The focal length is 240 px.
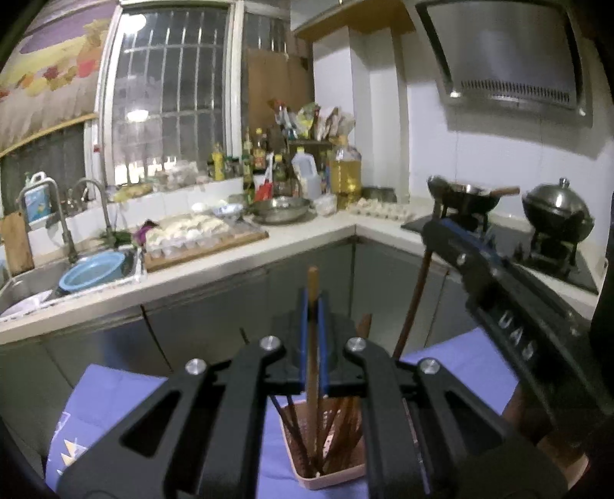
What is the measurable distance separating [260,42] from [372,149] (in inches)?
39.75

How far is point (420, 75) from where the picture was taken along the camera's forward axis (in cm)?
91.1

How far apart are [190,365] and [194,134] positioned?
1.33 m

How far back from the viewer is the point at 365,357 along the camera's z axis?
0.07 meters

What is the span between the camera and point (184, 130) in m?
1.03

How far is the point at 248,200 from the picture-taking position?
42.16 inches

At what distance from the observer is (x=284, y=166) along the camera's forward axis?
1.05 meters

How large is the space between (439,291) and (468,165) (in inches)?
26.57

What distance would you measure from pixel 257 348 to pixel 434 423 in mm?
63

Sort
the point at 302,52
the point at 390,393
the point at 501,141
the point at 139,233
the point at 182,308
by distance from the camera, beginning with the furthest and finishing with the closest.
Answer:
the point at 302,52 > the point at 501,141 > the point at 139,233 > the point at 182,308 > the point at 390,393

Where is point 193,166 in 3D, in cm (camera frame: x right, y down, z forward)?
(-54.0, -35.7, 95.9)

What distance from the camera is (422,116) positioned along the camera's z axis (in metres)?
1.00

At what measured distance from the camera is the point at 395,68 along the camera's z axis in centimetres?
91.7

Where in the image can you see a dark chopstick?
(413,307)

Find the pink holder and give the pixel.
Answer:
(328, 479)

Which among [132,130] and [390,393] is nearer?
[390,393]

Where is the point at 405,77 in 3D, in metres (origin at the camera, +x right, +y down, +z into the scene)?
(0.506, -0.899, 0.974)

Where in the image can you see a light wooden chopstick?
[313, 369]

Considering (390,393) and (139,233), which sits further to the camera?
(139,233)

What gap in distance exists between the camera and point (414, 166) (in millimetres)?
1136
